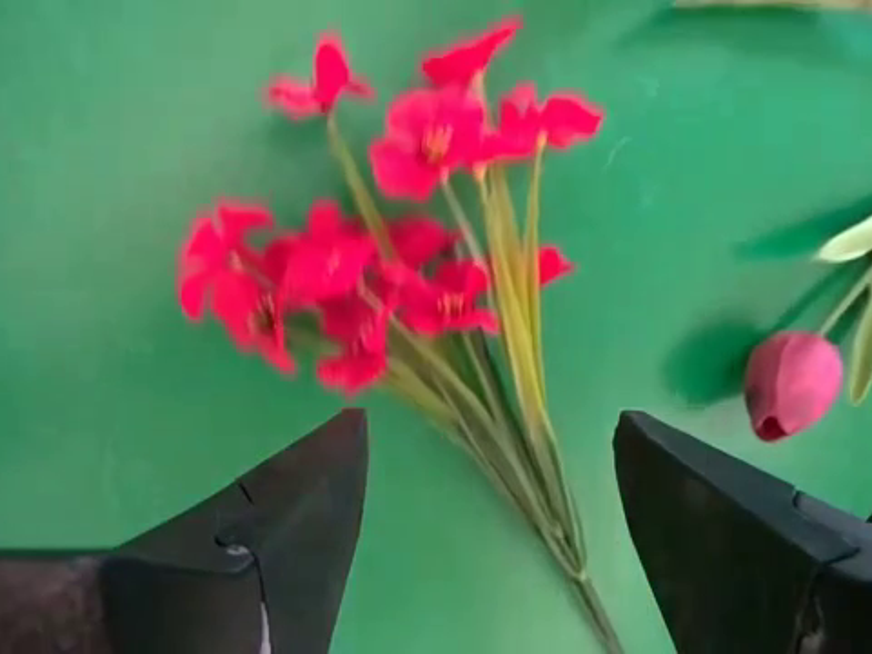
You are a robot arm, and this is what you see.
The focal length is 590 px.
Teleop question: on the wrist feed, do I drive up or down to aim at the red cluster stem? up
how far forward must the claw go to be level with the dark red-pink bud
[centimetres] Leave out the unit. 11.0
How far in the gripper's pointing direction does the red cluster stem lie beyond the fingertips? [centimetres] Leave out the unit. 8.0
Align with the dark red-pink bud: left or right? right
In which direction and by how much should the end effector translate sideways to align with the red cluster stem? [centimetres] left 2.4
